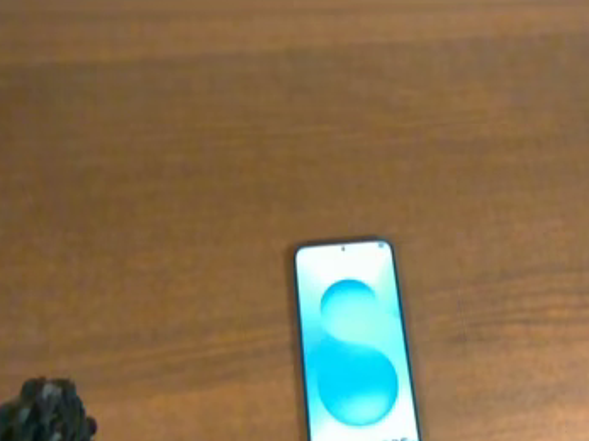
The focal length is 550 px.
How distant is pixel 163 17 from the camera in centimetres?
51.2

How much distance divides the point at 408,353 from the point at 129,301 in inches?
8.11

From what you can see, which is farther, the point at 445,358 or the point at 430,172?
the point at 430,172

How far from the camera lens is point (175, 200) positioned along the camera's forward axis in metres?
0.444

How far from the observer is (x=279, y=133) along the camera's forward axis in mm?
468

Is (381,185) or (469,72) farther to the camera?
(469,72)

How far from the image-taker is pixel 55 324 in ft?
1.340

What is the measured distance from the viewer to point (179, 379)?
15.48 inches

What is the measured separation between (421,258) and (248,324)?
0.141 meters

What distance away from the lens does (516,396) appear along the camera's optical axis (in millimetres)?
386

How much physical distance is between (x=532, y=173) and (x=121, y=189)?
33.8cm

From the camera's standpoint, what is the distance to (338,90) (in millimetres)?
484

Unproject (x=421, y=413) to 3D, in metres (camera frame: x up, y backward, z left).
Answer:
(-0.136, -0.383, -0.090)

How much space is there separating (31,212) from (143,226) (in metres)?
0.086

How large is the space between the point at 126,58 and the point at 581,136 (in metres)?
0.408

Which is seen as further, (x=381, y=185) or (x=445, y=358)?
(x=381, y=185)

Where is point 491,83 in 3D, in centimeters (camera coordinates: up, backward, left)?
(12.5, -48.8, -18.0)

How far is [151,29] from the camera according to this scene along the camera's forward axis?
1.662ft

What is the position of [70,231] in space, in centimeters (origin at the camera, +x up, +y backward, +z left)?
(-0.8, -43.5, 16.8)

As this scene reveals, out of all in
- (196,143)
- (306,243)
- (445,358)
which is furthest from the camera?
(196,143)

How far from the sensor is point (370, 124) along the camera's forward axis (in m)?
0.471

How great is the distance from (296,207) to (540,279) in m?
0.202

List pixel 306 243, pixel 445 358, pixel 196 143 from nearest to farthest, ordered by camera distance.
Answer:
pixel 445 358 < pixel 306 243 < pixel 196 143
